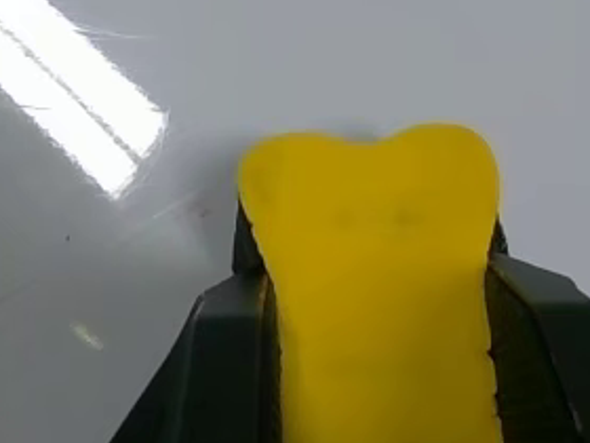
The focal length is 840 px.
Okay, how far behind the eraser at pixel (388,342) does the point at (477,102) sit? Round it.

1 inch

Is the distance from the camera to the point at (319,433) greater than the distance to the point at (167,197)? Answer yes or no.

no

How far off is the point at (329,22) from the eraser at pixel (388,342)? Round it.

2 inches

What's the range from the camera to the point at (392,47)? Round it.

5 inches

Along the viewing direction, how far away is the point at (329,22)? Round it.

5 inches

